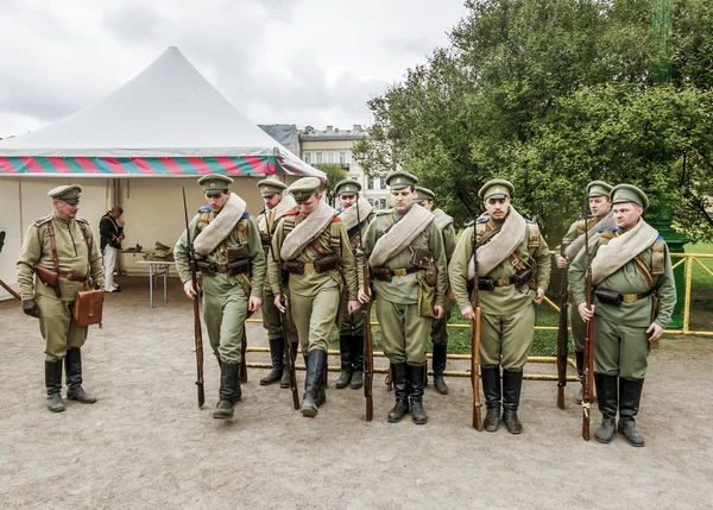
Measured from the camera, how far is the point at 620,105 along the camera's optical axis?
24.5ft

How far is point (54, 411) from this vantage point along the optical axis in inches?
178

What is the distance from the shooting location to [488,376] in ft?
14.1

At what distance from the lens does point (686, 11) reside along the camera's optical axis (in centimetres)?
848

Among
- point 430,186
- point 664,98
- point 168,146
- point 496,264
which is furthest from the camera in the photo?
point 430,186

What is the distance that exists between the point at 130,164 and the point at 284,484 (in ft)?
23.0

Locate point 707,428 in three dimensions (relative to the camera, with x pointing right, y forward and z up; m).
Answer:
(2.84, 4.27, -1.40)

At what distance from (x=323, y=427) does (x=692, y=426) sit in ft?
9.90

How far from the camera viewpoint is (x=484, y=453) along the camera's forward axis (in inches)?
150

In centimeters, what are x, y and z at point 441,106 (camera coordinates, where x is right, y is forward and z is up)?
(205, 1273, 359)

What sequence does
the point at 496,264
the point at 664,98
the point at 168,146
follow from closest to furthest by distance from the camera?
the point at 496,264, the point at 664,98, the point at 168,146

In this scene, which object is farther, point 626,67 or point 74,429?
point 626,67

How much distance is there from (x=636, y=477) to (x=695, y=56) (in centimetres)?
763

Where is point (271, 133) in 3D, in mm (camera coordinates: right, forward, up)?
(-6582, 40844, 9390)

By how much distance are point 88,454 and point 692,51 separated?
9856 millimetres

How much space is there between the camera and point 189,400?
16.0ft

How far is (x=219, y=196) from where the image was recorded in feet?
15.2

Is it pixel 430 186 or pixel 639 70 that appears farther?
pixel 430 186

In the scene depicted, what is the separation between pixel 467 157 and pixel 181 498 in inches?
380

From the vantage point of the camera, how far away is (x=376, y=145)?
23797 mm

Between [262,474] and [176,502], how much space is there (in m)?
0.56

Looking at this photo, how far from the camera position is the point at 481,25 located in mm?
12016

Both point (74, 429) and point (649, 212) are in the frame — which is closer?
point (74, 429)
